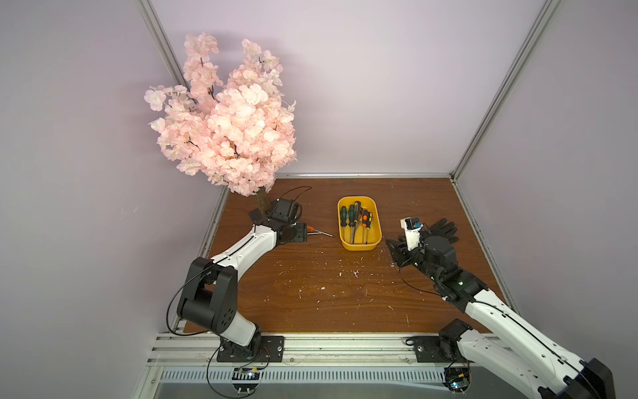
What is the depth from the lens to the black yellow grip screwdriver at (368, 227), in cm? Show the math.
Edge pixels: (367, 243), (370, 211)
Physical size ≈ 13.9 cm
Size in the image = √((370 − 367)² + (243 − 211)²) = 32 px
Focal length ≈ 240 px
Depth = focal length × physical size / size in the image = 240 × 13.9 / 32 = 104.2 cm
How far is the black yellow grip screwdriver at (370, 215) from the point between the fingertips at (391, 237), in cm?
26.2
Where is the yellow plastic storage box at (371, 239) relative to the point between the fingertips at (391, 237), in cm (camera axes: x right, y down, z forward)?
-2.8, 4.1, 20.9
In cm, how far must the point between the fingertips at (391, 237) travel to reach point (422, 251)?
12.9
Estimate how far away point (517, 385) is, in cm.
49.9
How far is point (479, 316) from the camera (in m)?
0.514
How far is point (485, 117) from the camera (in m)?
0.990
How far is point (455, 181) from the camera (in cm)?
125.1
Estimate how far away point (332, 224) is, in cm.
107.5
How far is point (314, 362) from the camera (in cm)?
73.7
